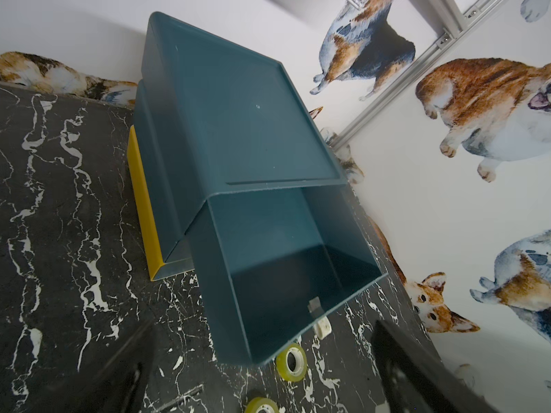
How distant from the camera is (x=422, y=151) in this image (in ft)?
2.249

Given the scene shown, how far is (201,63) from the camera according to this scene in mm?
232

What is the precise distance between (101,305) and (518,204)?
0.823 meters

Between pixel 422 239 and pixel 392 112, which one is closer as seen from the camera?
pixel 422 239

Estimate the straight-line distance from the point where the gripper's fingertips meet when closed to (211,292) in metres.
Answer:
0.097

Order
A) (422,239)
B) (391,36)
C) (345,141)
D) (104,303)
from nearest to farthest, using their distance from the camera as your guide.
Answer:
1. (104,303)
2. (391,36)
3. (422,239)
4. (345,141)

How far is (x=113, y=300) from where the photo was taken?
282mm

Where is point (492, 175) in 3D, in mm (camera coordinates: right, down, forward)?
(526, -70, 582)

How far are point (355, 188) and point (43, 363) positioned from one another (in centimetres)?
82.5

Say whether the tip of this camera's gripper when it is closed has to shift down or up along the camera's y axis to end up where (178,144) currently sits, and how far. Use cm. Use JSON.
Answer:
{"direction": "up", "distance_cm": 9.9}

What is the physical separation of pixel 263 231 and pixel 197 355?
0.187 metres

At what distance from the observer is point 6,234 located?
0.251m

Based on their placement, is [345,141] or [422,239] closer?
[422,239]

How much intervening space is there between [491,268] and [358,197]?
35.7 cm

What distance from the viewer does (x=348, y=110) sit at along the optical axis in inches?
29.25

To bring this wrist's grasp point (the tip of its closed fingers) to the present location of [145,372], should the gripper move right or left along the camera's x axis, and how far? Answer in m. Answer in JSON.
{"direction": "left", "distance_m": 0.044}

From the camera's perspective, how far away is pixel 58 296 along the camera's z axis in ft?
0.834

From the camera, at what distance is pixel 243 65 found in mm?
279

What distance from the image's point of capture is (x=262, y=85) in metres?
0.283

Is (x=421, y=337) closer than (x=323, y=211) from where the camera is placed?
No

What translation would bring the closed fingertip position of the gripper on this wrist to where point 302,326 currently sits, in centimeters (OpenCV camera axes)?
(2.5, 4.2, 9.4)

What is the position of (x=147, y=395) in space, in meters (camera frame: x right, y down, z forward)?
(-0.147, 0.202, 0.262)

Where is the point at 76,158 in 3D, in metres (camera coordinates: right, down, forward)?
(-0.296, -0.067, 0.329)

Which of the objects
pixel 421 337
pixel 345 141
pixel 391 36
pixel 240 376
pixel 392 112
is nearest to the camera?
pixel 240 376

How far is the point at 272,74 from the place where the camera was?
0.313 m

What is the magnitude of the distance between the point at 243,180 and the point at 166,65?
4.99 inches

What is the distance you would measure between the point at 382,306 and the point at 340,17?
61.6 cm
